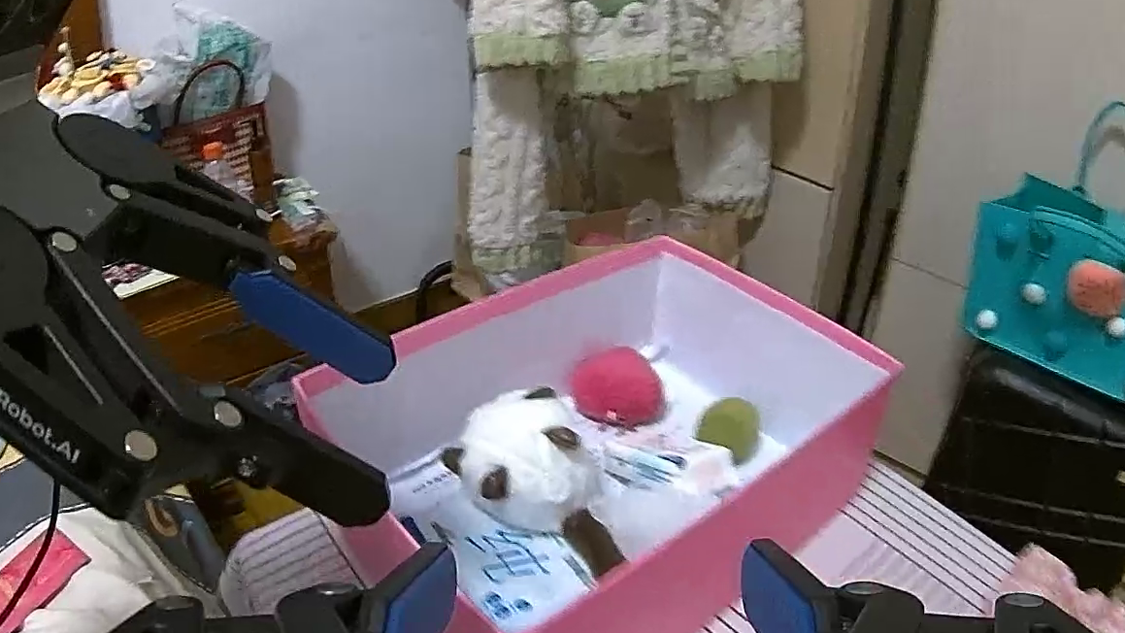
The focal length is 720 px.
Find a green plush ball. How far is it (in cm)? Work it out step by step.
Location: (725, 421)
Edges: (705, 409), (759, 443)
Size in the image = √((759 − 705)² + (443 − 409)²) = 64 px
True size ≈ 4.3 cm
Depth = focal length × true size / size in the image = 720 × 4.3 / 64 = 48.4 cm
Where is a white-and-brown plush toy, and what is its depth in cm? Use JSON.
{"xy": [534, 463], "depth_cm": 38.1}
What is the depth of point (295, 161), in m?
1.376
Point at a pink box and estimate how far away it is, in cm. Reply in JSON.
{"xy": [654, 596], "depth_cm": 30.8}
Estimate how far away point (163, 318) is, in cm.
100.5
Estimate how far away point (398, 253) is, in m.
1.655
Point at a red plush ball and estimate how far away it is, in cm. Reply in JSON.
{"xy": [614, 384], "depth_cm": 49.5}
